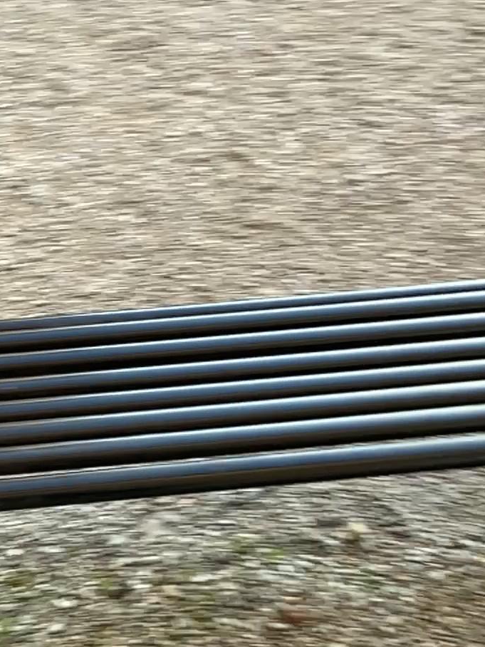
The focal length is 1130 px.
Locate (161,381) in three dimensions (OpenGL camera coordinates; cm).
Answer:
(-13, -10, -187)

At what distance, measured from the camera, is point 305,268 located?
3130 mm

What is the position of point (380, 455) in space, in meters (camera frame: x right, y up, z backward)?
(0.21, -0.20, -1.69)

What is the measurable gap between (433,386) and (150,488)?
0.50 metres

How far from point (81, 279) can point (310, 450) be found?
5.08ft

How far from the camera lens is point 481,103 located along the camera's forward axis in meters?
4.13

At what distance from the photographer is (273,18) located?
4989 millimetres

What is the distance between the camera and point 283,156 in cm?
377

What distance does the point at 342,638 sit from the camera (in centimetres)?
199

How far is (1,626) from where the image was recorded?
2029 mm

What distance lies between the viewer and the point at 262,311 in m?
2.10

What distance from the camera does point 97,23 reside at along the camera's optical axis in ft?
16.3

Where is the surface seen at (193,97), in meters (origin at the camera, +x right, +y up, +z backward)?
(-0.18, 0.84, -4.23)

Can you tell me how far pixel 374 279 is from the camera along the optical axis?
310cm
